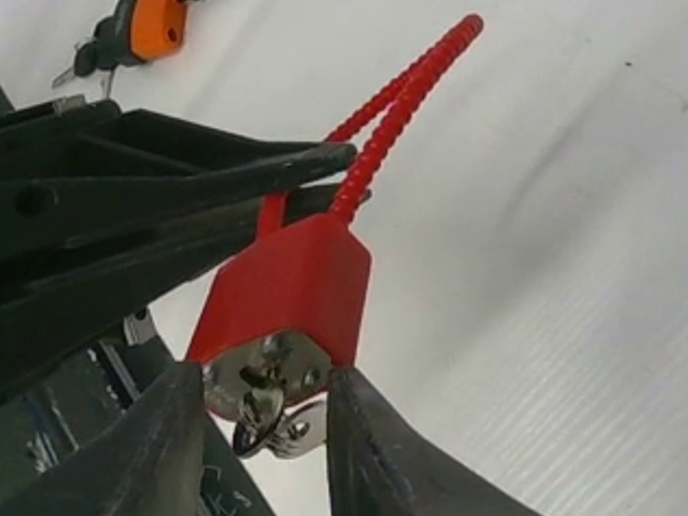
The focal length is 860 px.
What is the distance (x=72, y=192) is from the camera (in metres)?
0.20

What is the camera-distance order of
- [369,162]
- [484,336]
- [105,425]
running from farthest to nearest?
[105,425], [484,336], [369,162]

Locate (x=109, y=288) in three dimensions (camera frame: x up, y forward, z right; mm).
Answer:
(-7, 205, -57)

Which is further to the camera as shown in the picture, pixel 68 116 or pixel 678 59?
pixel 678 59

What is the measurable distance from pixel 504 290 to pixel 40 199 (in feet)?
0.65

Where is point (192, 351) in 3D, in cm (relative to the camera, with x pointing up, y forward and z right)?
(-1.8, 15.9, -2.9)

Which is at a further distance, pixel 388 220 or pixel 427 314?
pixel 388 220

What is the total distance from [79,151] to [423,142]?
0.19 meters

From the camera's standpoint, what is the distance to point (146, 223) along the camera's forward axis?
20.5 centimetres

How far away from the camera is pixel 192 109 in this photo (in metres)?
0.48

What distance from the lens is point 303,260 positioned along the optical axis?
161 mm

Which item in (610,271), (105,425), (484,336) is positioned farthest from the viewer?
(105,425)

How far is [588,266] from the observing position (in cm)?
32.5

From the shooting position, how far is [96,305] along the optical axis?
204 millimetres

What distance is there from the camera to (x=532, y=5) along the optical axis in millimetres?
367

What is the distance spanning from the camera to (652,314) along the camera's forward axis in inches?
12.07

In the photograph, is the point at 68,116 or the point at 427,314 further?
the point at 427,314

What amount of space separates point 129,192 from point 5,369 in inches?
2.02

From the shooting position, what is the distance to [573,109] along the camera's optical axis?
1.128 feet

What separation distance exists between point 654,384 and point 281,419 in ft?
0.61

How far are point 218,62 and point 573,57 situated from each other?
0.691ft

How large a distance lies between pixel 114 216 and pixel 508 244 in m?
0.19

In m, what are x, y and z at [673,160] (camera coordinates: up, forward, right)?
(0.035, 0.316, 0.117)
